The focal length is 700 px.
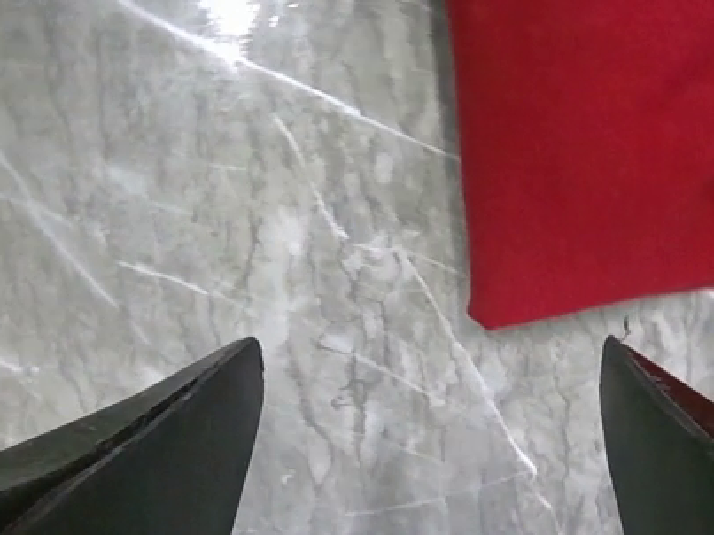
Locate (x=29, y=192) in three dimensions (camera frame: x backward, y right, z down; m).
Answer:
(-0.244, -0.106, -0.025)

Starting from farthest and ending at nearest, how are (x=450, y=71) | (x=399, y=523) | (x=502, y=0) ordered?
(x=399, y=523) → (x=450, y=71) → (x=502, y=0)

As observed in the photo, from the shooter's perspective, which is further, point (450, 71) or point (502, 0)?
point (450, 71)

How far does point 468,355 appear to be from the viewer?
9.33 inches

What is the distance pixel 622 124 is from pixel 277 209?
0.12 m

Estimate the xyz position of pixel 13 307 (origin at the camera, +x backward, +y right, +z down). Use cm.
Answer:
(-24.9, -11.4, 1.3)

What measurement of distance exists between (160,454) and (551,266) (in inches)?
5.80

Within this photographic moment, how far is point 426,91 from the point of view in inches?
8.96

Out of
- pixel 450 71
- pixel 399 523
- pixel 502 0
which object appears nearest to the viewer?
pixel 502 0

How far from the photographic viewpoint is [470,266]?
22.1 centimetres

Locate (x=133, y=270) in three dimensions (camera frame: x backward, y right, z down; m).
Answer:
(-0.244, -0.073, 0.001)

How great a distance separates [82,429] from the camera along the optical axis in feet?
0.33

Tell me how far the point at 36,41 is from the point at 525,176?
0.532 feet

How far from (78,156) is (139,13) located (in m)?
0.05

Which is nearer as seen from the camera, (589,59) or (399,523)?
(589,59)

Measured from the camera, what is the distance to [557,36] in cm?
20.8

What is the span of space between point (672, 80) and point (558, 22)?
0.135 ft

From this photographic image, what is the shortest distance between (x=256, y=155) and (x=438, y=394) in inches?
3.98

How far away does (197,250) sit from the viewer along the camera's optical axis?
0.790 feet

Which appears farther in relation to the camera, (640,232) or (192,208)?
(192,208)

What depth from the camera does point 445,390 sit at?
0.24 meters

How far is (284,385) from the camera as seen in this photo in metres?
0.24

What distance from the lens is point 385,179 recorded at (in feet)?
0.76
